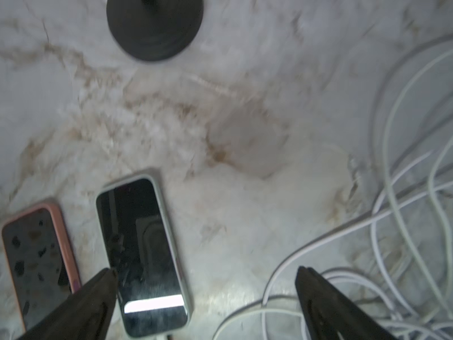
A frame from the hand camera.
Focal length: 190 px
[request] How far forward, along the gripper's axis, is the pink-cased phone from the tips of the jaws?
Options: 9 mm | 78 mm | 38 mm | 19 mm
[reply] 78 mm
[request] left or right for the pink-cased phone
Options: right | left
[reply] left
